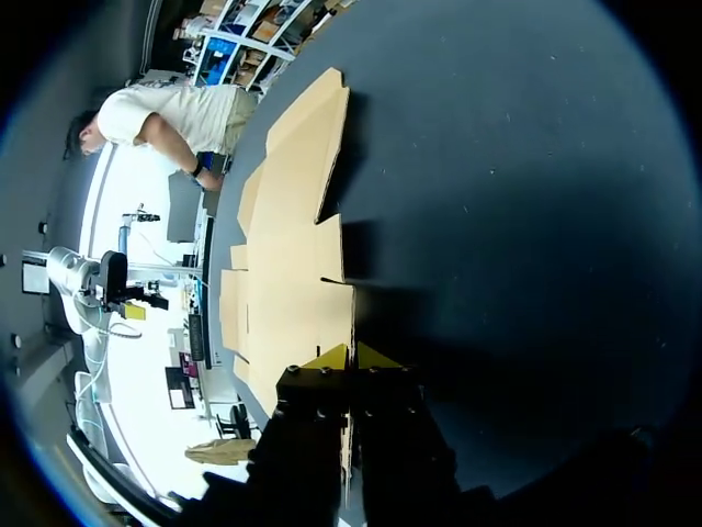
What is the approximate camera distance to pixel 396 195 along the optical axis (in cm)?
11.9

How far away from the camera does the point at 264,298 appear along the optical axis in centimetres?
22.0

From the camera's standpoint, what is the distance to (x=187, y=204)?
2.346 m

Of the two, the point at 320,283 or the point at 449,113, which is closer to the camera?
the point at 449,113

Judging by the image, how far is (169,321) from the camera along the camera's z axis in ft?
7.909

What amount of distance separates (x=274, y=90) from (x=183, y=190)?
2897 mm

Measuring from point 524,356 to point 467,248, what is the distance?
1.98 inches

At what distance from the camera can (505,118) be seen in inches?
2.83

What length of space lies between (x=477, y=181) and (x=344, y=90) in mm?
144

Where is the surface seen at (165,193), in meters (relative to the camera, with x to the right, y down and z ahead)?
(-2.631, -0.977, 2.314)

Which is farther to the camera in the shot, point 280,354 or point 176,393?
point 176,393

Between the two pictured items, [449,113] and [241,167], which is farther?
[241,167]

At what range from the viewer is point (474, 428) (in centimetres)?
7.2

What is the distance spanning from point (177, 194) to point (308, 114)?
3.226m

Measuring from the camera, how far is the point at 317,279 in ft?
0.481

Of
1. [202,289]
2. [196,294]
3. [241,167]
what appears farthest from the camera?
[196,294]

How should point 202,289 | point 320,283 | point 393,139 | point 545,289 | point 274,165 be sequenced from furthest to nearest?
point 202,289 > point 274,165 > point 320,283 > point 393,139 > point 545,289

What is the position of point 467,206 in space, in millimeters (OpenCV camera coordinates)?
(49, -24, 89)

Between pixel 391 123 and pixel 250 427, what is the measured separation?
3.046 meters

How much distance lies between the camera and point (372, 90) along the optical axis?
0.141 metres

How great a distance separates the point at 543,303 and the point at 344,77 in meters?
0.240

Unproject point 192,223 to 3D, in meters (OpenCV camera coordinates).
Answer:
(-2.033, -0.510, 2.373)

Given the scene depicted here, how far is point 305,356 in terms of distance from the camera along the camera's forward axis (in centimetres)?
15.8
